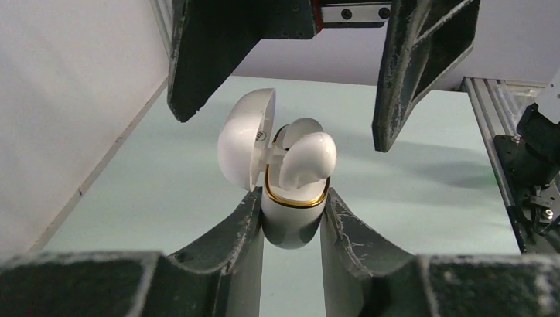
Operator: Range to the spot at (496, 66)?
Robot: roughly 29.0 in
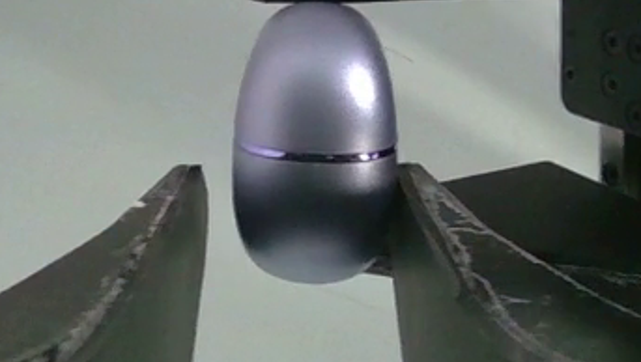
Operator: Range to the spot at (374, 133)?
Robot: roughly 5.2 in
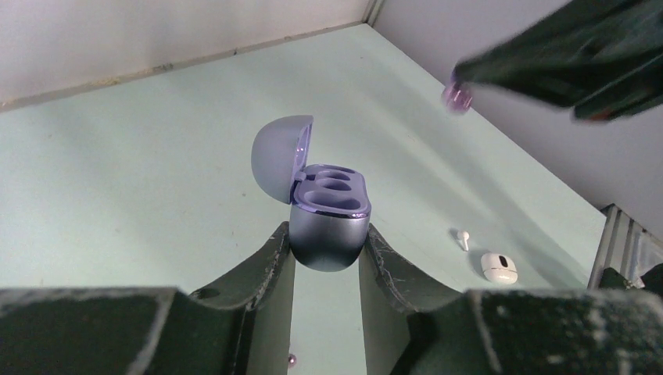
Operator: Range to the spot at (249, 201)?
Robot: roughly 17.1 in
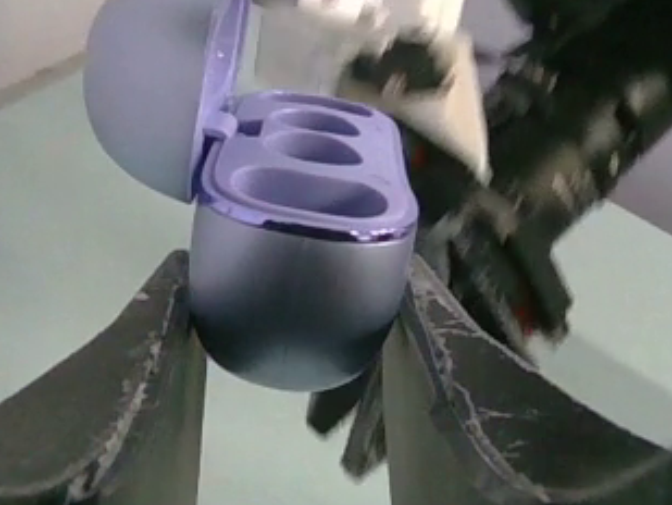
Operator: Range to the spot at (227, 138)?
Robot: roughly 4.9 in
